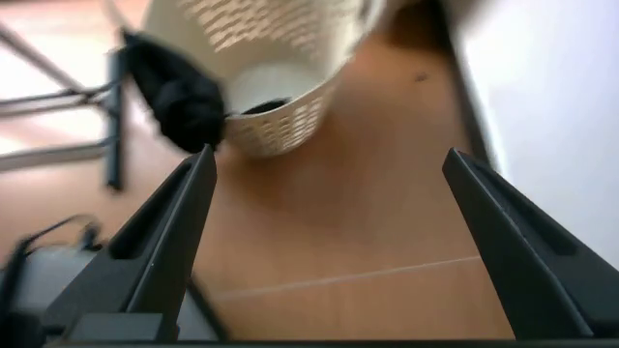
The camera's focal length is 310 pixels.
> Estimate the camera's range to pixel [506, 287].
It's 138 millimeters away.
> How far away from the viewer does pixel [301, 72] sit?
Maybe 877 millimeters.
> From where this photo was taken, how far away is pixel [344, 243]?
Its depth is about 769 millimeters.
